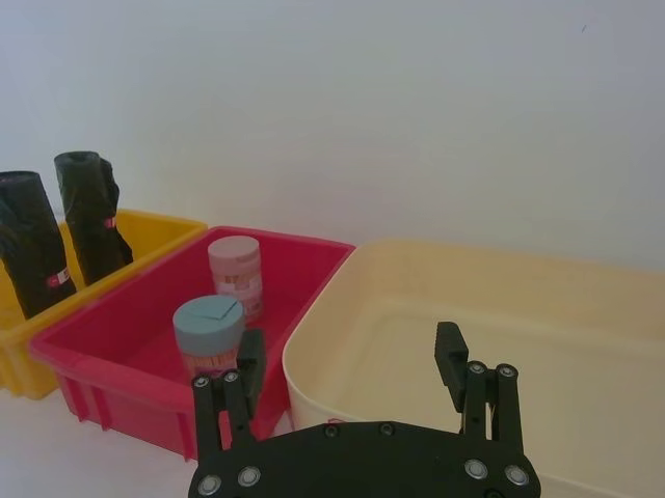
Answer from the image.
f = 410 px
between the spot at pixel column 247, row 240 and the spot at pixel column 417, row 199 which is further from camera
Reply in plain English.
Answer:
The spot at pixel column 417, row 199 is further.
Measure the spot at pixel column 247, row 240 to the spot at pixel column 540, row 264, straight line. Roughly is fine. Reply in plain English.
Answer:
About 0.29 meters.
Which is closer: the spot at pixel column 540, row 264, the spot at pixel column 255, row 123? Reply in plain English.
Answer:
Going with the spot at pixel column 540, row 264.
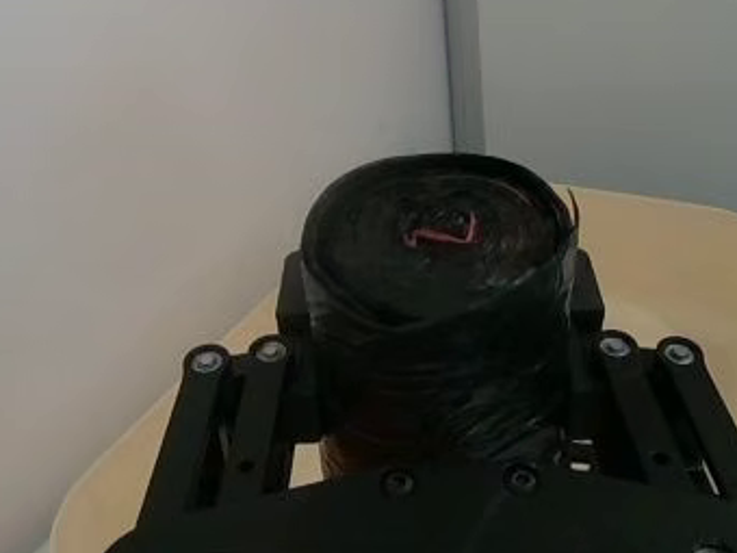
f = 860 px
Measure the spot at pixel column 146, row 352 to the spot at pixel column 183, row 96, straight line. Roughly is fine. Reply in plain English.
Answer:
About 0.15 meters.
